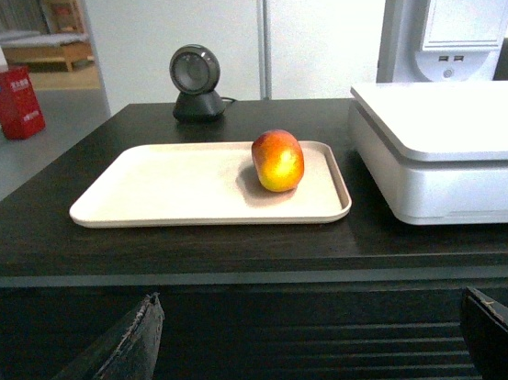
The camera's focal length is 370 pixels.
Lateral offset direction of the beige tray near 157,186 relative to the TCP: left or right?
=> Left
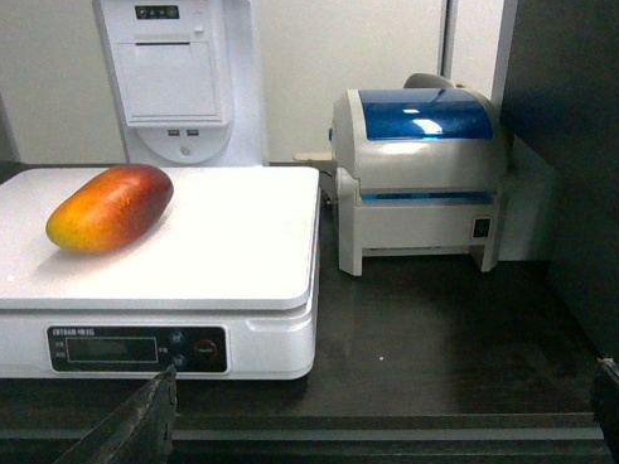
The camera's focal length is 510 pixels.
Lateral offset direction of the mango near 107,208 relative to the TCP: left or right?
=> Left
